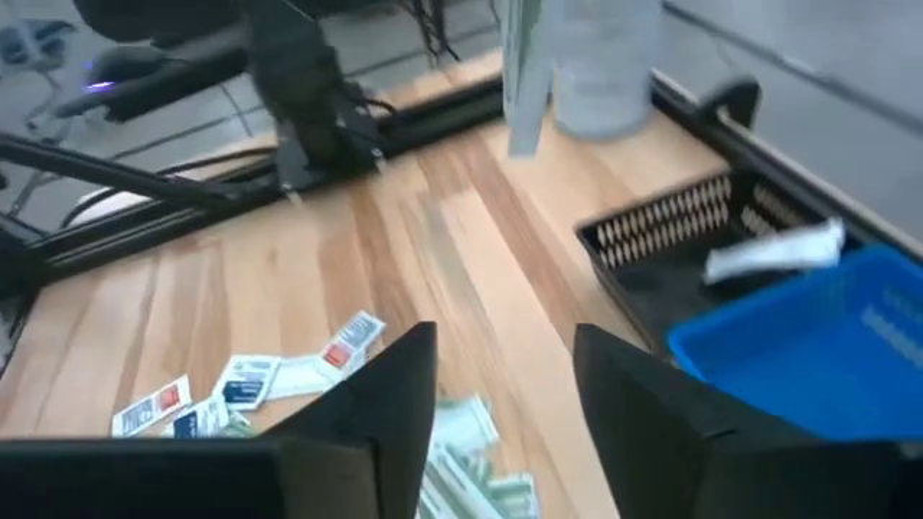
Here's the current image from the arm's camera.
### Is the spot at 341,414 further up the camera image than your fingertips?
Nope

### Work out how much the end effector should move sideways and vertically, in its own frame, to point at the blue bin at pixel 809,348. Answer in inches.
8.6 in right; 4.2 in down

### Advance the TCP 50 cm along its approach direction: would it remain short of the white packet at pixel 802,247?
Nope

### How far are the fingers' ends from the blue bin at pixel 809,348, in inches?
11.8 in

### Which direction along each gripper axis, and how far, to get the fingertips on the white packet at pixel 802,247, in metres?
0.215 m right; 0.045 m down; 0.195 m forward

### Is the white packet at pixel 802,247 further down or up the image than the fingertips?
Up

